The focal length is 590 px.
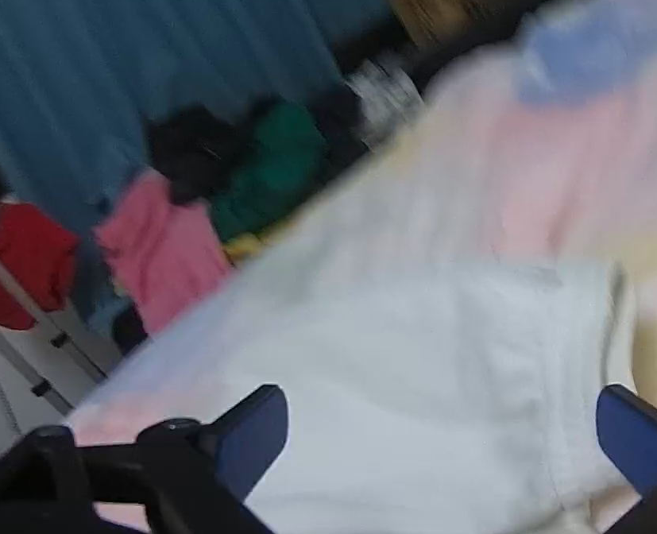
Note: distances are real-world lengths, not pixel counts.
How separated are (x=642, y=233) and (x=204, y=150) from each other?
1173 mm

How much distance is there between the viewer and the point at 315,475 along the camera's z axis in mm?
382

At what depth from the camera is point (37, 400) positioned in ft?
5.79

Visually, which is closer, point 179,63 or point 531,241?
point 531,241

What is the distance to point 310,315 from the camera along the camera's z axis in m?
0.46

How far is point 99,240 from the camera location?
1.48m

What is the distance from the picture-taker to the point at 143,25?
1.56 meters

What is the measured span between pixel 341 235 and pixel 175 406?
26.8 cm

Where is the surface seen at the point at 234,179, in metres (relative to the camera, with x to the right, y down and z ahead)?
(-0.224, -0.204, 1.382)

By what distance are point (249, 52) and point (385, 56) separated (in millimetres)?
409

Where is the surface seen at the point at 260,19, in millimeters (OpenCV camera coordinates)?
(-221, -722, 1644)

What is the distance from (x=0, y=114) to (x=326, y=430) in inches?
59.63

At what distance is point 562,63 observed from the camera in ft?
2.27

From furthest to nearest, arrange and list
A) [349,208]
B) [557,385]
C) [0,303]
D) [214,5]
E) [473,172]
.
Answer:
[214,5] → [0,303] → [349,208] → [473,172] → [557,385]

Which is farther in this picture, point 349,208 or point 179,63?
point 179,63

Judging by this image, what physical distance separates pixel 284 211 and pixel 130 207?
489 mm

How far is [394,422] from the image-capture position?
1.242 ft

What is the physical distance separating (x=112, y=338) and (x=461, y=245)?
1172 millimetres

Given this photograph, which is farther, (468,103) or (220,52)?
(220,52)

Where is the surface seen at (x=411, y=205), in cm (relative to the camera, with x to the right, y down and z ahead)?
(9.2, -6.8, 65.0)

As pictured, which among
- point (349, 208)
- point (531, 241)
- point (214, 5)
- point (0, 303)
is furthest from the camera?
point (214, 5)

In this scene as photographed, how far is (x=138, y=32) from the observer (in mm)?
1565

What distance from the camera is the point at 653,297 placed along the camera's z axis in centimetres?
38.2
